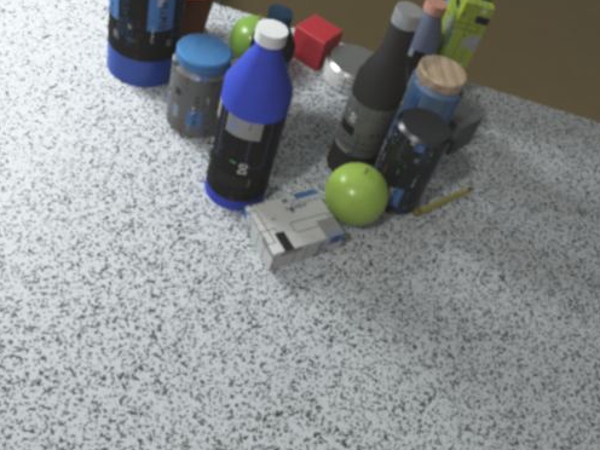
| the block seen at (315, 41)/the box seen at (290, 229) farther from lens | block |
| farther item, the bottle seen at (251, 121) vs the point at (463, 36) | point at (463, 36) |
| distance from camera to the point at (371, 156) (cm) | 83.1 |
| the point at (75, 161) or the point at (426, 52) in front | point at (75, 161) |
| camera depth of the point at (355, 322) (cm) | 72.0 |
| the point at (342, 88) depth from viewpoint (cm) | 95.8 |
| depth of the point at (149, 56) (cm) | 84.6 |
